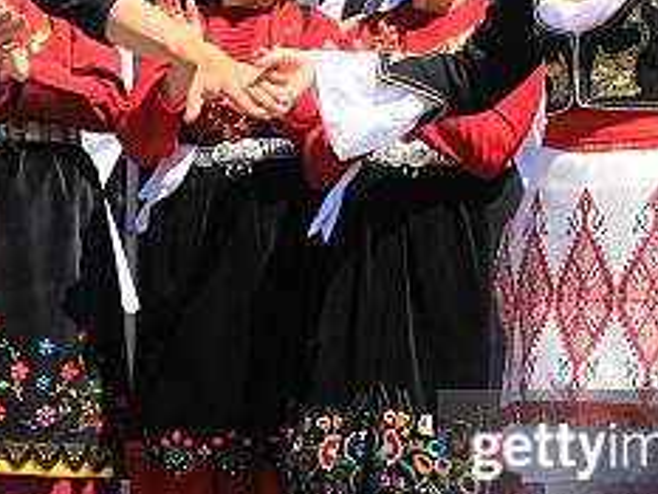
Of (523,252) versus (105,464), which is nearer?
(523,252)

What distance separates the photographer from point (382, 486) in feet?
33.7

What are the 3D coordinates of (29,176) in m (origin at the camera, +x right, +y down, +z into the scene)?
(-0.81, -0.19, 10.59)

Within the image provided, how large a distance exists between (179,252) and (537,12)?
2.85 m

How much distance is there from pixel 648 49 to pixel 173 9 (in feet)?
5.62

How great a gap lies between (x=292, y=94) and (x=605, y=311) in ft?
2.83

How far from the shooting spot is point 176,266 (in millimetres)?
10683

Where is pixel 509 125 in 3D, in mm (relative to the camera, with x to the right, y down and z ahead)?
(468, -315, 10196)

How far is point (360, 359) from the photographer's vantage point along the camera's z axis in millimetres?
10367

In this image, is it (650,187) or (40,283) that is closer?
(650,187)

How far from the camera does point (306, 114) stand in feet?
34.0

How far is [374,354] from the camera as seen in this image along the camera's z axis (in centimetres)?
1037

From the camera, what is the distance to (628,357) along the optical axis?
7858mm

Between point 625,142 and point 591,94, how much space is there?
0.12m

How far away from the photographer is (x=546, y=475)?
800 cm

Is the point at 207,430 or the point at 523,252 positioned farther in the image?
the point at 207,430

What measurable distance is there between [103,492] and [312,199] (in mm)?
994

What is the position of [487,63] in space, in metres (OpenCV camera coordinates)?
(0.33, -0.38, 8.22)

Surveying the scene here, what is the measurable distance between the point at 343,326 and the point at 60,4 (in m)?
2.39

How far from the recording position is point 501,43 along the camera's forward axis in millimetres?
8203

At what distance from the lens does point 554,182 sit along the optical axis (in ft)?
26.2
